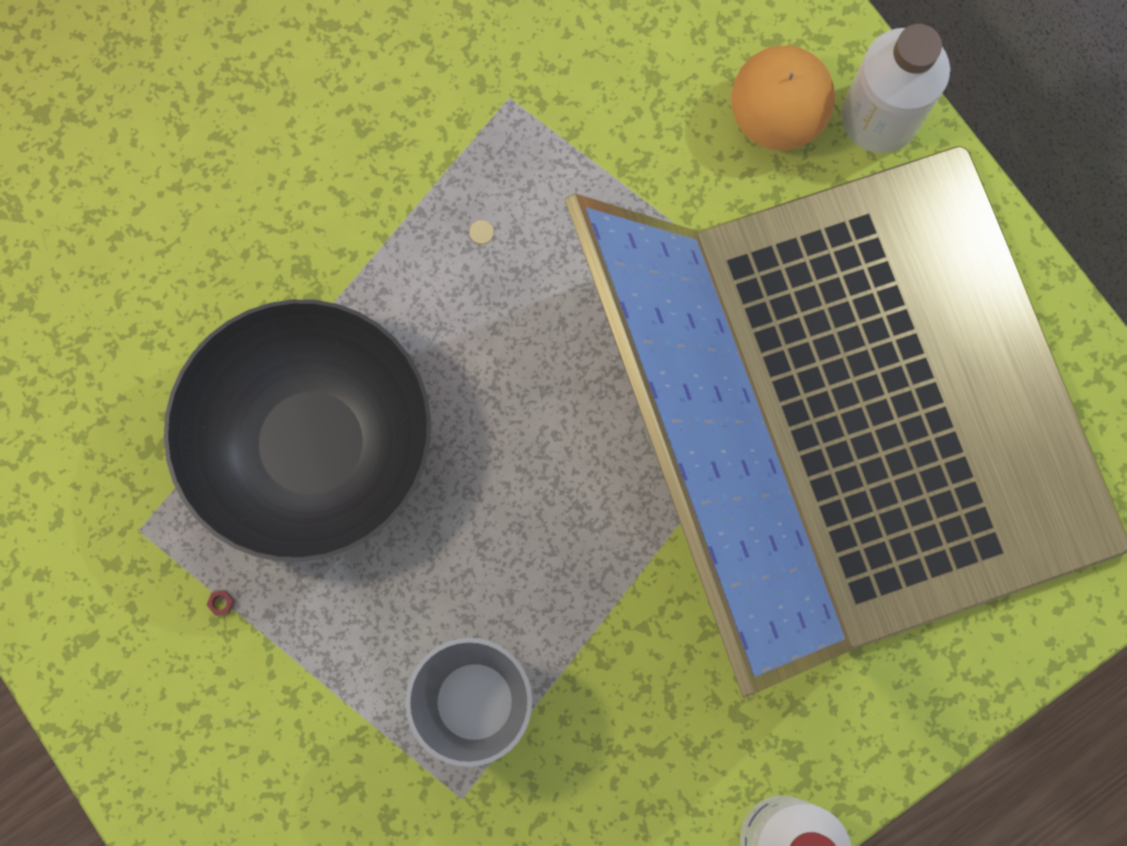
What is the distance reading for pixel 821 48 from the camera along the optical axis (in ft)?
3.709

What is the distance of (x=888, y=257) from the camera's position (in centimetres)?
108.8

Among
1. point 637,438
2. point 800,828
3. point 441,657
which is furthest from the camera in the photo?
point 637,438

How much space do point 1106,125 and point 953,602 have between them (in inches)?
18.12

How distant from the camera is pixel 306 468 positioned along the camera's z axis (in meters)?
1.065

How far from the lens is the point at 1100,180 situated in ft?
4.278

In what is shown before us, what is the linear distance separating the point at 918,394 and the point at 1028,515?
0.115 m

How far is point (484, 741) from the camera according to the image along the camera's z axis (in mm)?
1020

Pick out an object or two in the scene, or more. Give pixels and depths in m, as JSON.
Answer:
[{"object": "cup", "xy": [469, 702], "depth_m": 1.035}, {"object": "laptop", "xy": [850, 411], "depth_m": 1.065}]

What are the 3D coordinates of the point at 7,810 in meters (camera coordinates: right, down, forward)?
(-0.629, 0.439, 1.691)

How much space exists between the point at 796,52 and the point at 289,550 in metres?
0.499

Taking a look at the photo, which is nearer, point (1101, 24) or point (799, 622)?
point (799, 622)

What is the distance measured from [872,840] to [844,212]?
34.50 inches

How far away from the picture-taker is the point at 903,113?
104.1cm

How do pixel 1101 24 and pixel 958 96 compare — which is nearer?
pixel 1101 24

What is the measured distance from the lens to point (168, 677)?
104.1 cm

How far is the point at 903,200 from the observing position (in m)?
1.096

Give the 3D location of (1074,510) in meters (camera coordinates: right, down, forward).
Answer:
(0.361, 0.062, 1.054)
